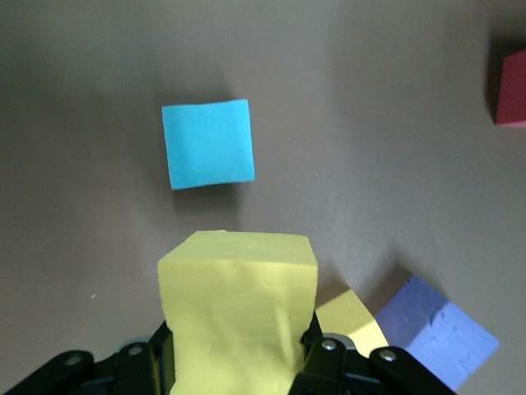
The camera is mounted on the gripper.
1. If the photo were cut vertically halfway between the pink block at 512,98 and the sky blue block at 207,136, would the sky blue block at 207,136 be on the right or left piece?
left
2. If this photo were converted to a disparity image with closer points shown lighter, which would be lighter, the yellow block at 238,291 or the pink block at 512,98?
the yellow block
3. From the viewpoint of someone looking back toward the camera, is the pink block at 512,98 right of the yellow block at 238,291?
no
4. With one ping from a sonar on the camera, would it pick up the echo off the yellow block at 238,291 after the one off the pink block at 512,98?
no
